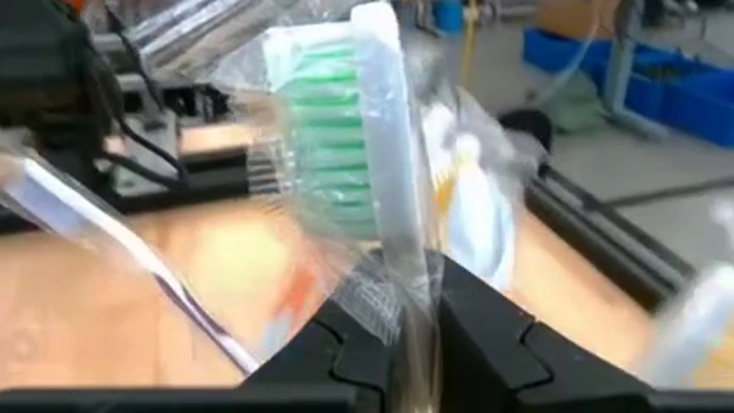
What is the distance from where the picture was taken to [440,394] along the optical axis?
87 millimetres

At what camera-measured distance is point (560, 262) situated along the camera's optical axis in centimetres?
41.5

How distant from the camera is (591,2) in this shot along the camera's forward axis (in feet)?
9.898

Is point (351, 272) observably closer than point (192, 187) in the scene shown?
Yes

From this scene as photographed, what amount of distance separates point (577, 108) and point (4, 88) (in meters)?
2.820

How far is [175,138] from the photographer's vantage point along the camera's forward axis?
0.556 meters

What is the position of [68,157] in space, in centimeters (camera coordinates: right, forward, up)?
(-24.1, 44.3, 3.9)

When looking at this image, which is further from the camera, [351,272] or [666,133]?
[666,133]

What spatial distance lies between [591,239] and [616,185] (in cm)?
205.7

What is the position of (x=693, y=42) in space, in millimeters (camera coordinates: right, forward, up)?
(2029, 3493, 1022)

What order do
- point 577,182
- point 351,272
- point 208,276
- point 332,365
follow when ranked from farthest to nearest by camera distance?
point 577,182
point 208,276
point 351,272
point 332,365

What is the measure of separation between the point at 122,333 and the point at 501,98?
9.685 ft

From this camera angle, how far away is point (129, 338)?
1.132 feet

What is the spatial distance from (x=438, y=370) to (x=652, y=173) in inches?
102.12

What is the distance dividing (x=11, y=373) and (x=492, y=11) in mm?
4695

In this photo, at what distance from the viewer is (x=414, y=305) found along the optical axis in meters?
0.088

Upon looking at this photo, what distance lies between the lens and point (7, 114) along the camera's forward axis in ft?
1.340

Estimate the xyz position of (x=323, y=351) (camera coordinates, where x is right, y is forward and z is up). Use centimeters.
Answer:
(-0.5, 6.7, -1.7)

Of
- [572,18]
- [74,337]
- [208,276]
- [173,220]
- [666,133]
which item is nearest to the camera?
[74,337]

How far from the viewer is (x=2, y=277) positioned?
39.9 cm

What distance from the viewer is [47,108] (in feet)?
1.360

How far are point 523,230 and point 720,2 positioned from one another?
3.043 m

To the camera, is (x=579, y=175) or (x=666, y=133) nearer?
(x=579, y=175)
